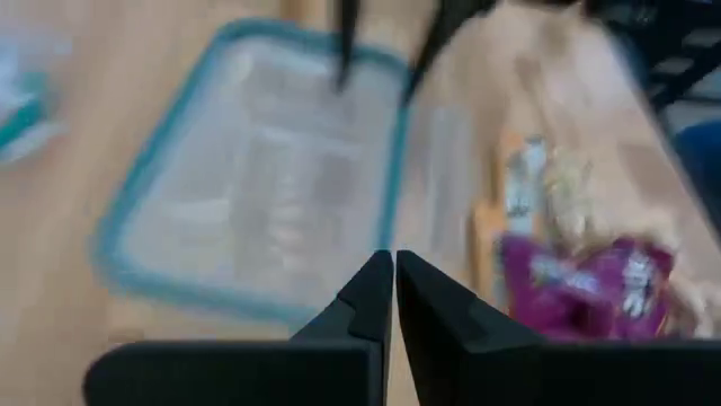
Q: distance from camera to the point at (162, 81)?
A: Maybe 27.4 cm.
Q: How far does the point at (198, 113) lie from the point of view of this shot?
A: Somewhere near 26.6 cm.
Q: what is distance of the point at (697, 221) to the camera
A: Depth: 29.6 cm.
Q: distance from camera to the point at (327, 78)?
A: I'd say 31.0 cm.
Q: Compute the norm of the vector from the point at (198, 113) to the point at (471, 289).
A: 22.7 cm or so.
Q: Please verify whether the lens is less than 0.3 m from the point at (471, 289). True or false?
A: true
